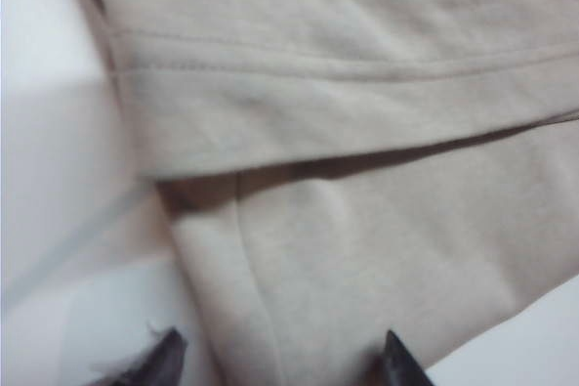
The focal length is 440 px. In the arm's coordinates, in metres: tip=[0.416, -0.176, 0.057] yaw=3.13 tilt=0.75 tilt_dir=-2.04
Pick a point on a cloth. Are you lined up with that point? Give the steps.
Cloth: at (376, 123)
Going straight down, the gripper lands at: (265, 337)
Offset right in the picture ≈ 0.029 m
Offset up in the picture ≈ 0.055 m
Picture right, in the arm's axes = (cos(yaw), sin(yaw)) = (cos(3.13), sin(3.13)) = (-1.000, 0.012)
Picture up, in the arm's axes = (-sin(yaw), cos(yaw)) = (-0.012, -1.000)
Move = offset right · picture right + offset up · picture up = 0.029 · (-1.000, 0.012) + 0.055 · (-0.012, -1.000) = (-0.030, -0.055) m
Target = tip + move = (0.416, -0.176) + (-0.030, -0.055) = (0.386, -0.231) m
Distance to move = √((-0.030)² + (-0.055)²) = 0.063 m
Lined up (within 0.02 m)? 0.063 ≥ 0.02, so no
